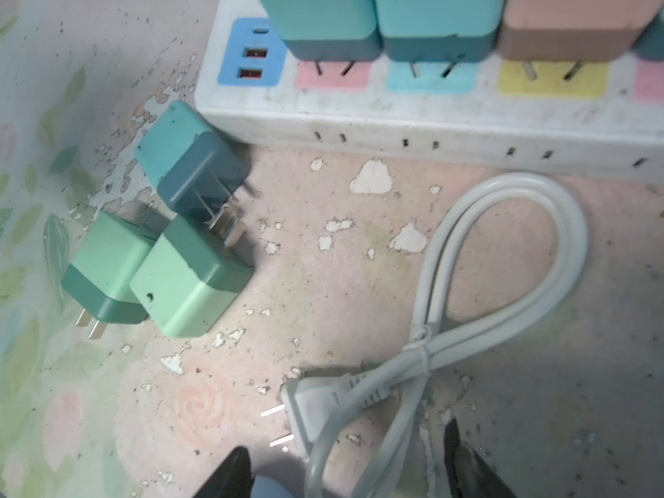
1. Starting a slow upward pan at the bottom of the picture, which would a viewer see before the other: the teal cube adapter or the white two-pin plug?
A: the white two-pin plug
B: the teal cube adapter
A
2. If the arm picks up the teal cube adapter and sets it down on the white two-pin plug, is its sideways motion in the image rightward?
A: yes
B: no
A
3. If the gripper pushed the teal cube adapter sideways away from itself, which way would the teal cube adapter slide, left or right, from the camera's view?
A: right
B: left
B
